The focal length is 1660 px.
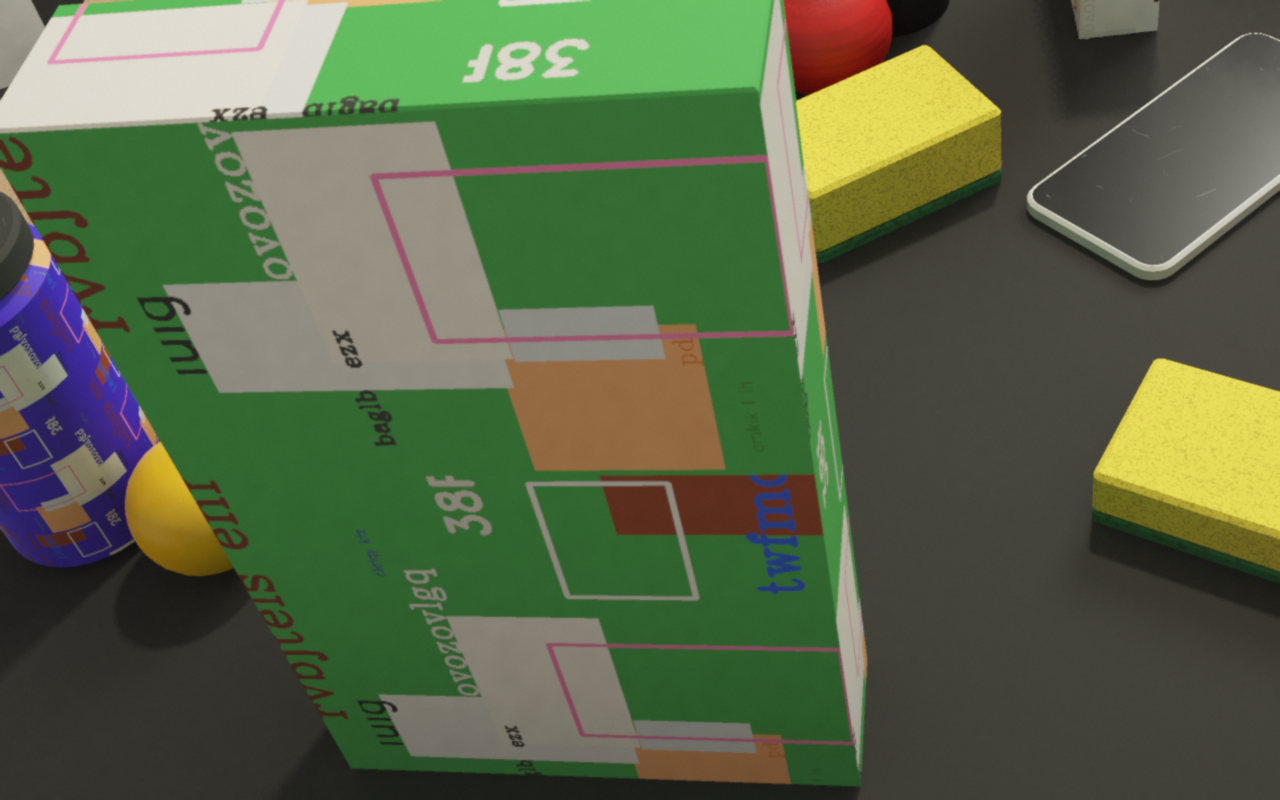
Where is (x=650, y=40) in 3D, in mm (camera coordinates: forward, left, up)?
(359, -2, 78)

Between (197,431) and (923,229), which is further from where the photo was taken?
(923,229)

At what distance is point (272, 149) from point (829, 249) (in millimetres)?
384

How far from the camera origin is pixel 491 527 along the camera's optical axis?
0.469m

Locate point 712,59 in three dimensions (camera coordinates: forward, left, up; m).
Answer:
(0.351, -0.015, 0.072)

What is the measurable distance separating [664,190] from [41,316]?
1.052 feet

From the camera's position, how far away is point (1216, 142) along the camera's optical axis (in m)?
0.719

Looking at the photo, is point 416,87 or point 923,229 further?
point 923,229

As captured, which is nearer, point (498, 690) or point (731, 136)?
point (731, 136)

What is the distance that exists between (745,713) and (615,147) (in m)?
0.230

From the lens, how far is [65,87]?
38.6 centimetres

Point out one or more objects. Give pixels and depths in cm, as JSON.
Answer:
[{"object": "sponge", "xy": [894, 148], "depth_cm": 70.3}, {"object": "phone", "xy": [1175, 166], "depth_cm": 71.3}]

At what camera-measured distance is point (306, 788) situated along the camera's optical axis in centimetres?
58.7

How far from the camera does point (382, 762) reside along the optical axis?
0.582 meters

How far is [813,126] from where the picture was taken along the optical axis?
72.2 centimetres

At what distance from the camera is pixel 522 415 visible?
16.92 inches

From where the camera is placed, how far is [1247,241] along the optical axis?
688 millimetres

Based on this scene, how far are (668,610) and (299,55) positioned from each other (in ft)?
0.649
